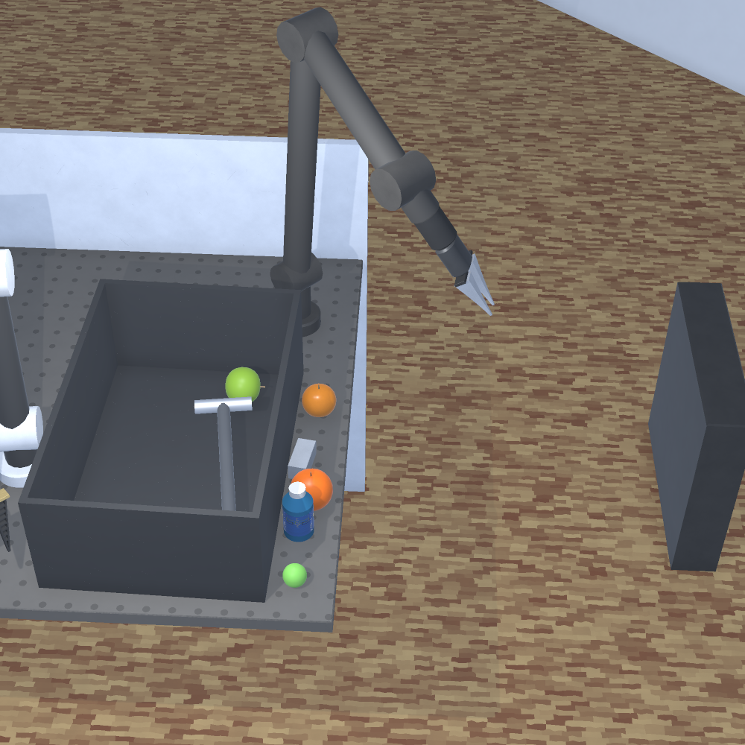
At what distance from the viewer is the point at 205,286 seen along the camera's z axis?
2.625 meters

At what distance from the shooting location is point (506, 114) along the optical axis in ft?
16.481

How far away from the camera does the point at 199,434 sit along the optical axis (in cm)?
262.5

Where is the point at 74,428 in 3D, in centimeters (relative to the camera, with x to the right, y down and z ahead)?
(-55.2, 10.3, 247.0)

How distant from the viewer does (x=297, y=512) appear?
2373 millimetres

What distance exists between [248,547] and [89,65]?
3.512m

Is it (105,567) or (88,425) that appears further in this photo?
(88,425)

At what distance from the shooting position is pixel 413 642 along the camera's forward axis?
3214 millimetres

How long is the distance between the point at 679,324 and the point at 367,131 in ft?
4.696

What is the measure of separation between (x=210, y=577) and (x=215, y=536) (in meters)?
0.107

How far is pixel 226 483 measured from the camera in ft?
7.968

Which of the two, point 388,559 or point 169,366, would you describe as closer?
point 169,366

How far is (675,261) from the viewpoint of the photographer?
4355mm

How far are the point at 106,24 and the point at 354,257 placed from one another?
2.930 metres

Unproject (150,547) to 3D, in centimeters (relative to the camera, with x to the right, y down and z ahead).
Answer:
(-37.3, 29.4, 224.5)

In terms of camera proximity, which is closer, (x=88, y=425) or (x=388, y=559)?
(x=88, y=425)

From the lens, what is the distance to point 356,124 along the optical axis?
7.400 feet

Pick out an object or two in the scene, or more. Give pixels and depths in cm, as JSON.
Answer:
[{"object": "bottle", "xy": [298, 513], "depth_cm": 237.4}, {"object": "ball", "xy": [294, 575], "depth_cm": 231.9}]
